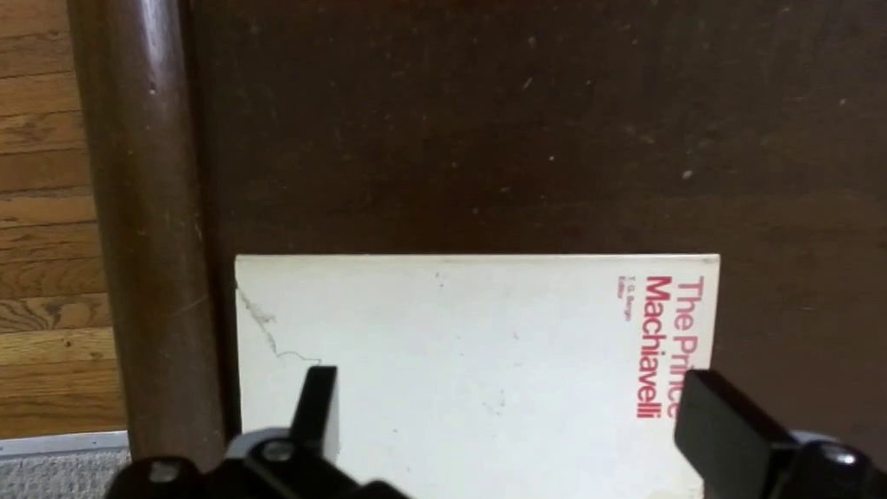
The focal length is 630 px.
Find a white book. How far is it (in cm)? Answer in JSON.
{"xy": [514, 359], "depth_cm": 25.9}
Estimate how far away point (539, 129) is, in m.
0.24
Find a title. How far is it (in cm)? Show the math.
Location: (671, 342)
Edge pixels: (663, 415), (674, 282)
Span in the image = √((674 - 663)² + (415 - 282)²) = 133 px
Real span ≈ 5.5 cm
Depth = focal length × real span / span in the image = 630 × 5.5 / 133 = 26.1 cm
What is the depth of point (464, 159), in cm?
24.6
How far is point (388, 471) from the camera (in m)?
0.27
